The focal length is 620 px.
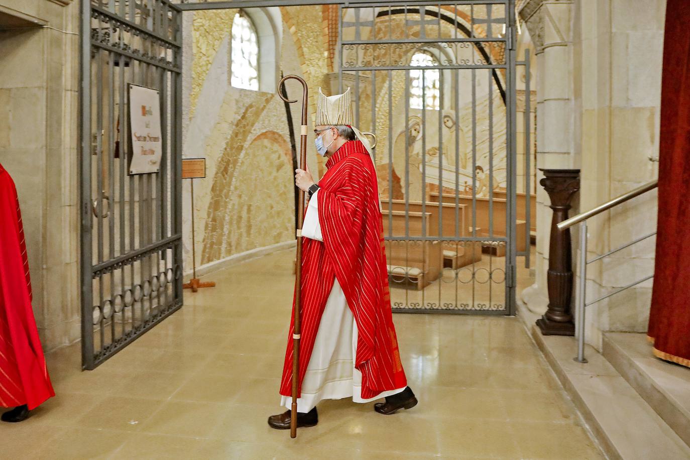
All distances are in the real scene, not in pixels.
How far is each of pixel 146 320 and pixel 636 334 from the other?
364cm

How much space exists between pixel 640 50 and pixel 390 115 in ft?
6.64

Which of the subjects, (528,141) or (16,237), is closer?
(16,237)

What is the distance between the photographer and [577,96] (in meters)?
4.64

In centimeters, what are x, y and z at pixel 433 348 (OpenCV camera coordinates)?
(66, 89, 462)

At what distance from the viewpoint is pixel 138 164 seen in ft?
15.3

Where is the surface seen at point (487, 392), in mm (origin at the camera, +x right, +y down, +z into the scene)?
(865, 987, 3740)

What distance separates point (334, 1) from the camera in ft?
17.1

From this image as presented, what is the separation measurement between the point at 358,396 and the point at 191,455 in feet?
2.88

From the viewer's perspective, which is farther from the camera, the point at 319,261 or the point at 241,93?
the point at 241,93

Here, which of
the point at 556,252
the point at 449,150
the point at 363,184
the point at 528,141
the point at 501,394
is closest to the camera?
the point at 363,184

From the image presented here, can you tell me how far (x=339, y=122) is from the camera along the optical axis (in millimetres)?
3207

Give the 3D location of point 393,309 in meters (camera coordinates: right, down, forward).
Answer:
(0.44, 0.73, 5.65)

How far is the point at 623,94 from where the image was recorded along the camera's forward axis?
396 cm

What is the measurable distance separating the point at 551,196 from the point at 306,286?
2.35 m

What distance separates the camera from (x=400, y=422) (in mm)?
3307

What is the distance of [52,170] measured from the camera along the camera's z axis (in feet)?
14.1

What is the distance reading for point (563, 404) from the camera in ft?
11.6

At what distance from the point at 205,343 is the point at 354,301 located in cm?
197

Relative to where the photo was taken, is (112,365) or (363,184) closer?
(363,184)

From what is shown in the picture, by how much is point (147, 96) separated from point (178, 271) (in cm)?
166

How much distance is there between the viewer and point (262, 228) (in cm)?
889

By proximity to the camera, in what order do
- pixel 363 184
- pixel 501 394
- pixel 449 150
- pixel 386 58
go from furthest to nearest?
pixel 449 150, pixel 386 58, pixel 501 394, pixel 363 184
